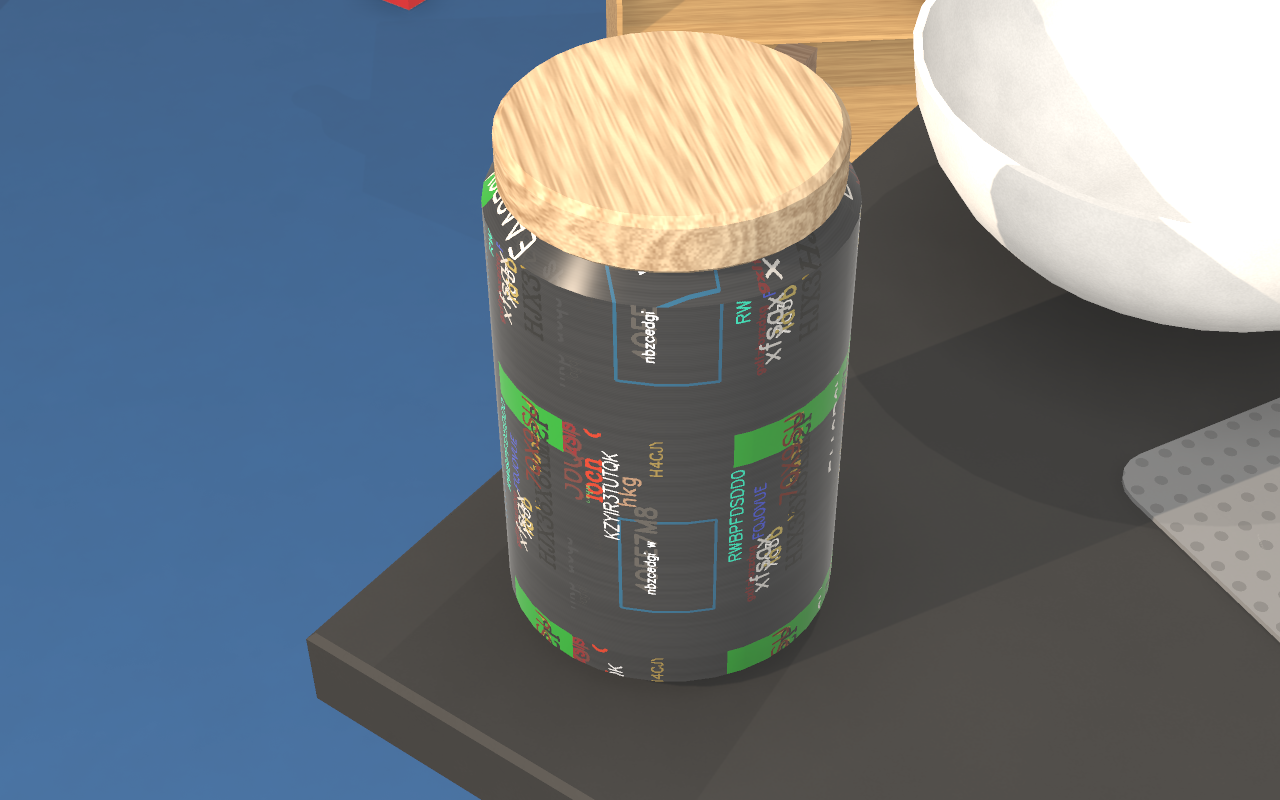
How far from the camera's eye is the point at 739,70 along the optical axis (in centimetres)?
43.6

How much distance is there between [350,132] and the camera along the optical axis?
7.197ft

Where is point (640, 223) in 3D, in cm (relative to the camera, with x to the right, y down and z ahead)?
(0.0, -3.7, 39.2)

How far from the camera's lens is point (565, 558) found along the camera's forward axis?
1.521ft

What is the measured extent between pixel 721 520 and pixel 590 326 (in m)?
0.065

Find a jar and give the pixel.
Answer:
(671, 346)

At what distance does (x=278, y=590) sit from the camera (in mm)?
1637

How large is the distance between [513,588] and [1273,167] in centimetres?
32.5

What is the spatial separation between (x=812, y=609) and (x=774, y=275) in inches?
4.77

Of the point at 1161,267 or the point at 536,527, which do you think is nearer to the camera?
the point at 536,527

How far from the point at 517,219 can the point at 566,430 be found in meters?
0.052

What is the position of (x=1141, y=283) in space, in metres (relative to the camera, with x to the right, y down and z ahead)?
(0.145, -0.034, 0.542)

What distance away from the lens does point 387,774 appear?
1484 mm

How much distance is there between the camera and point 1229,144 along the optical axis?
664 millimetres

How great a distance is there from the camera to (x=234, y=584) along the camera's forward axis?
164.3cm

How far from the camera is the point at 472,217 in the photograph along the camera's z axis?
2.061 m

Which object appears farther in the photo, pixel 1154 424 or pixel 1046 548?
pixel 1154 424

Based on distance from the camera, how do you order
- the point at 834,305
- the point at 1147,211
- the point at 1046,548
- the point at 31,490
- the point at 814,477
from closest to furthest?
the point at 834,305
the point at 814,477
the point at 1046,548
the point at 1147,211
the point at 31,490
